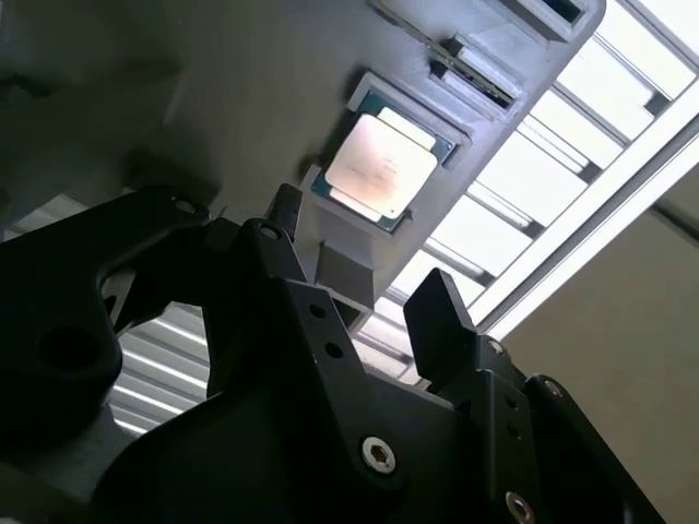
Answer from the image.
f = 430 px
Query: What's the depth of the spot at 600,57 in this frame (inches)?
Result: Roughly 8 inches from the viewpoint.
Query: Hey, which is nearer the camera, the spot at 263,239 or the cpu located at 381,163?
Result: It looks like the spot at 263,239 is nearer.
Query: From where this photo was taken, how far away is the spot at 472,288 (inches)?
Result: Somewhere near 10 inches.
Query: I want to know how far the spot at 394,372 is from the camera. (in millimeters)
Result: The spot at 394,372 sits about 302 millimeters away.
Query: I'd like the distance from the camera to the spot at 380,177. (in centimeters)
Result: Roughly 20 centimeters.
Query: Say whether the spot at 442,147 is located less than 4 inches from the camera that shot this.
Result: no
